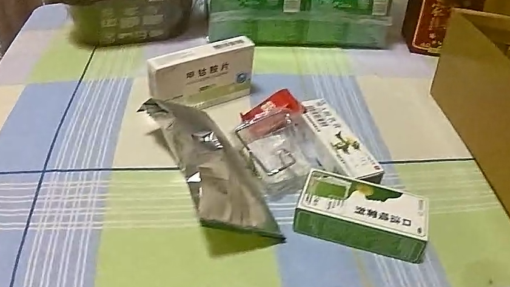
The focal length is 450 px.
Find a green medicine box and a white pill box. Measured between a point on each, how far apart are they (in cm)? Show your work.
Green medicine box: pixel (361, 215), depth: about 36.7 cm
White pill box: pixel (201, 77), depth: about 48.2 cm
Offset in the image plane: about 20.2 cm
Depth offset = 48.2 - 36.7 = 11.5 cm
Total distance = sqrt(offset in the image plane^2 + depth offset^2) = sqrt(20.2^2 + 11.5^2) = 23.2 cm
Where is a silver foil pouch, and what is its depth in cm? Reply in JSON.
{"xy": [225, 178], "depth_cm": 37.3}
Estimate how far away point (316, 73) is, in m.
0.584
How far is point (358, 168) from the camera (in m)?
0.415
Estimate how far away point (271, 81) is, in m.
0.564
